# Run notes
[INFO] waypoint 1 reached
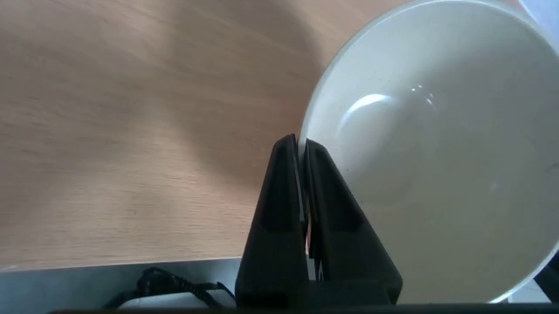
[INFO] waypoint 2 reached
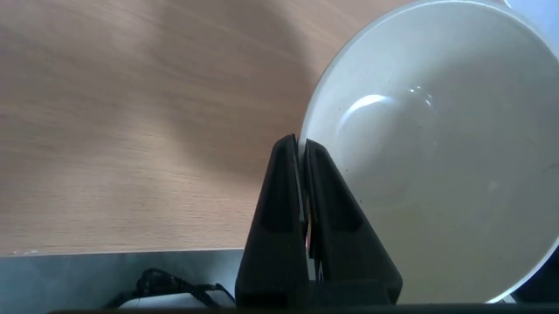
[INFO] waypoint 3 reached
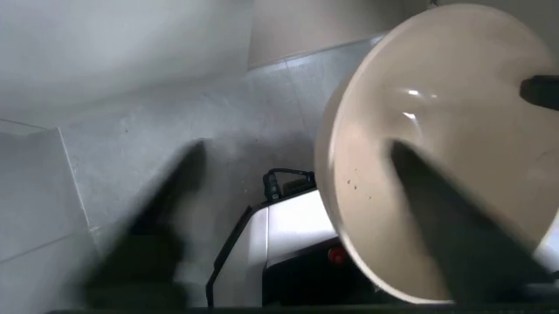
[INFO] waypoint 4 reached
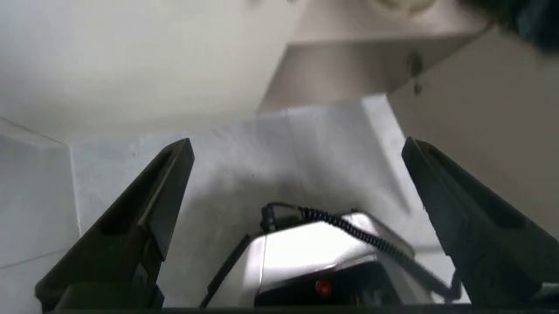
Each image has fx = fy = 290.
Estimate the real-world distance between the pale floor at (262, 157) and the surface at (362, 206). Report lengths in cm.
The distance from the pale floor at (262, 157) to the surface at (362, 206) is 32.6 cm.

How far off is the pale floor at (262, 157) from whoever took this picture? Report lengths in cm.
The pale floor at (262, 157) has a depth from the camera of 78.1 cm.

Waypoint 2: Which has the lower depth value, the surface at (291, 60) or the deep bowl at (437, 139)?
Comparing the surface at (291, 60) with the deep bowl at (437, 139), the nearer to the camera is the deep bowl at (437, 139).

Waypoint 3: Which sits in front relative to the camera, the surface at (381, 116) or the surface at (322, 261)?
Weighing the surface at (381, 116) against the surface at (322, 261) for camera distance, the nearer is the surface at (381, 116).

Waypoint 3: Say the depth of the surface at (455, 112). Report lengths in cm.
The distance from the camera to the surface at (455, 112) is 17.8 cm.

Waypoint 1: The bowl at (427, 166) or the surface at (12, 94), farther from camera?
For the bowl at (427, 166) versus the surface at (12, 94), the deeper object is the bowl at (427, 166).

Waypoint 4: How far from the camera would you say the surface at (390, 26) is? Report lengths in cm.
The surface at (390, 26) appears at a camera distance of 46.1 cm.

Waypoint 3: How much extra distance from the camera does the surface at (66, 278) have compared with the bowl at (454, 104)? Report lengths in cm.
From the viewpoint, the surface at (66, 278) is farther than the bowl at (454, 104) by approximately 34.9 cm.

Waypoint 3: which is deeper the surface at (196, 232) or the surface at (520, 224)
When the surface at (196, 232) and the surface at (520, 224) are compared by camera distance, the farther is the surface at (196, 232).

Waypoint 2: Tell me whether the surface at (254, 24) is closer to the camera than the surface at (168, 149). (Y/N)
N

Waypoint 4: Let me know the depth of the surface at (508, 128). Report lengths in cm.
Looking through the camera, the surface at (508, 128) is about 51.4 cm away.

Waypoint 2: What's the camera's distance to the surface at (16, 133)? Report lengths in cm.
Seen from the camera, the surface at (16, 133) lies at a depth of 11.6 cm.

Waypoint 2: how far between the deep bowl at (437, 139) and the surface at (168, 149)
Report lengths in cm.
The vector from the deep bowl at (437, 139) to the surface at (168, 149) has a length of 15.8 cm.

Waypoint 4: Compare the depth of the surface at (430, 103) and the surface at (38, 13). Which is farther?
Of the surface at (430, 103) and the surface at (38, 13), the camera is farther from the surface at (430, 103).

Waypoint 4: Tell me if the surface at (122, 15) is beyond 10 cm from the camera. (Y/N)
Y

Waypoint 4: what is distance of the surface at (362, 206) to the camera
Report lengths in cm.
The surface at (362, 206) is at a depth of 82.8 cm.

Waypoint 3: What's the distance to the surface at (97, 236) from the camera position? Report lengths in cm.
The surface at (97, 236) sits 64.0 cm from the camera.

